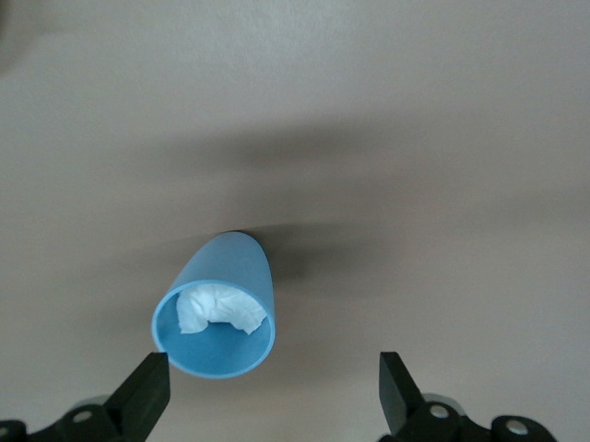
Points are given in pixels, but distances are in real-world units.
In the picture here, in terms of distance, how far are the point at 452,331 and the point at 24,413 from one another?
47.0cm

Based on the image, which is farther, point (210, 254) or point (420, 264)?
point (420, 264)

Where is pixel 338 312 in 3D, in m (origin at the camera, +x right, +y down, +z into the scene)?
(0.040, 0.087, 0.353)

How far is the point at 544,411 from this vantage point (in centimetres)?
42.2

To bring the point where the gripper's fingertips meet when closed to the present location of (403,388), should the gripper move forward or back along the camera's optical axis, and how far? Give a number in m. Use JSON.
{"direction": "back", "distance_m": 0.045}

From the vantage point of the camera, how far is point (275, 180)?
0.980 ft

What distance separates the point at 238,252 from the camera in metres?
0.267

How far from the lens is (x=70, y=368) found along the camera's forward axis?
0.368 meters

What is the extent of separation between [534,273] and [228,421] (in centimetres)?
36.3

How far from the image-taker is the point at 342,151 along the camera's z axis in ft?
0.956

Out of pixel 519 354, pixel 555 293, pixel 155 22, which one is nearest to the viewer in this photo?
pixel 155 22

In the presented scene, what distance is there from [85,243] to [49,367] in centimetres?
15.7

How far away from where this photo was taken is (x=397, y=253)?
330 millimetres

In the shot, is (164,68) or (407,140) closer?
(164,68)

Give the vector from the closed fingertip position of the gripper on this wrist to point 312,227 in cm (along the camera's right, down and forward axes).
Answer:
(2.3, -6.0, 15.2)

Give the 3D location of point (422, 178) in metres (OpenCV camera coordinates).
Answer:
(0.106, -0.040, 0.303)

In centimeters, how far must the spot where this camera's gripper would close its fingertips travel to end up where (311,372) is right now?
24.1

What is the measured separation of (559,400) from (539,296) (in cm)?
15.9

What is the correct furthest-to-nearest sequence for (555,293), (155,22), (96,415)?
(555,293)
(155,22)
(96,415)

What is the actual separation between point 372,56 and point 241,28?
9.8cm

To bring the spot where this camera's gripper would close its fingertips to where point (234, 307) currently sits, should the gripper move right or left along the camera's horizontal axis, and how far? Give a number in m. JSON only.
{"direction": "left", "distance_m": 0.039}

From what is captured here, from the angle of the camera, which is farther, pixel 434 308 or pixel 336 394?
pixel 336 394

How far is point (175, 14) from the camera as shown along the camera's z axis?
24.9 cm

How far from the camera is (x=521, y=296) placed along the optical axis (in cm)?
35.5

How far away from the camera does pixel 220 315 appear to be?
285mm

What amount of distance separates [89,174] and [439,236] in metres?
0.305

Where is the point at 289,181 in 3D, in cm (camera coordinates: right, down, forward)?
(-0.7, -3.6, 29.9)
